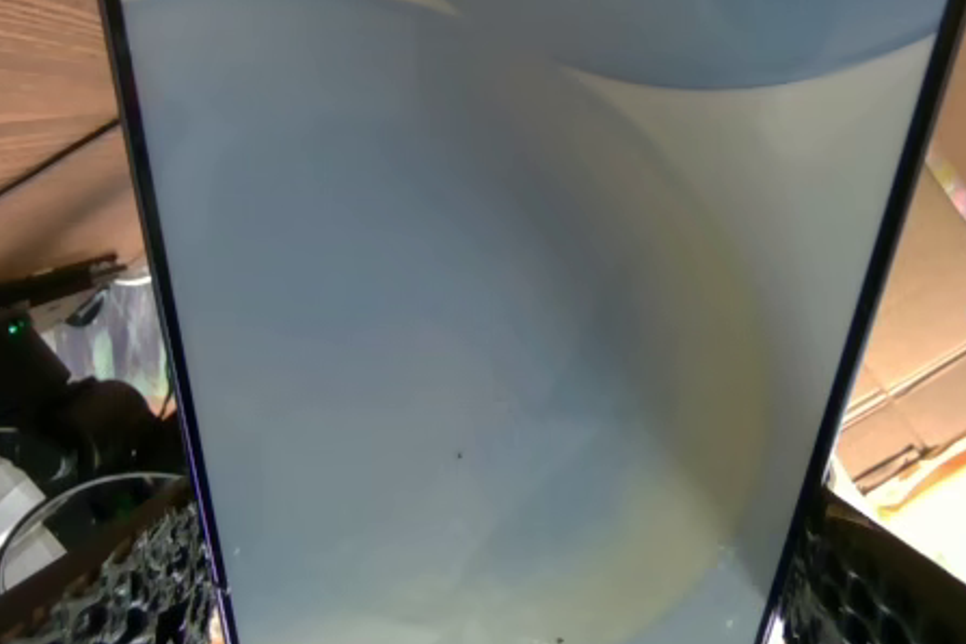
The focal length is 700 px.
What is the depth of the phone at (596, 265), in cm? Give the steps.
Actual size ≈ 7.5 cm
Endpoints: (152, 265), (887, 265)
Apparent size = 887 - 152 = 735 px
Depth = focal length * actual size / apparent size = 700 * 7.5 / 735 = 7.1 cm
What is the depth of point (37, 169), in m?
0.419
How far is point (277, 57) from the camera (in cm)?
6.4
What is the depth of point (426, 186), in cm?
6.8
